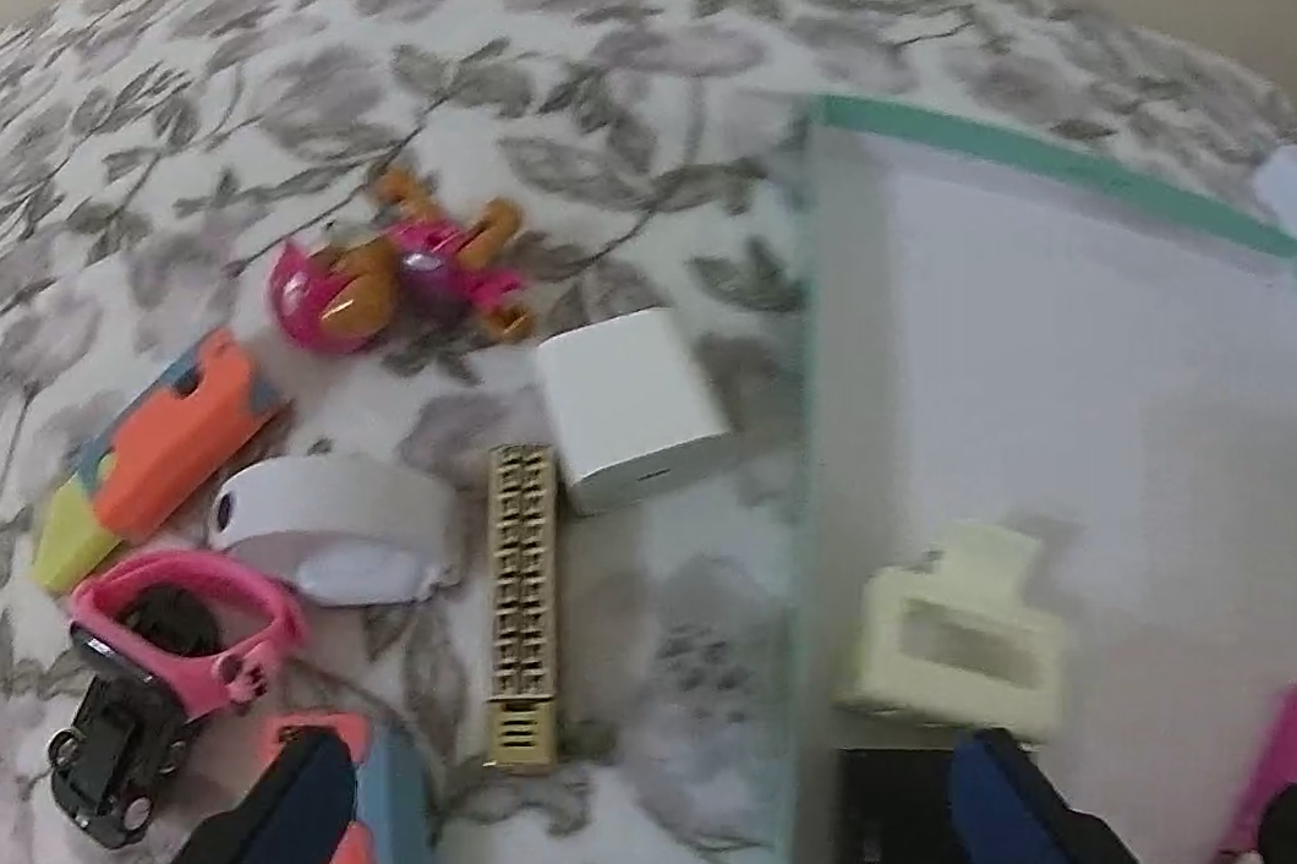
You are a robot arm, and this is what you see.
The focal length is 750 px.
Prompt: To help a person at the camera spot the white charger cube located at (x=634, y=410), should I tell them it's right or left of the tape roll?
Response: right

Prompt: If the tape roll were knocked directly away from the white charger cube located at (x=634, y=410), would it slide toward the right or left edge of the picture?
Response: left

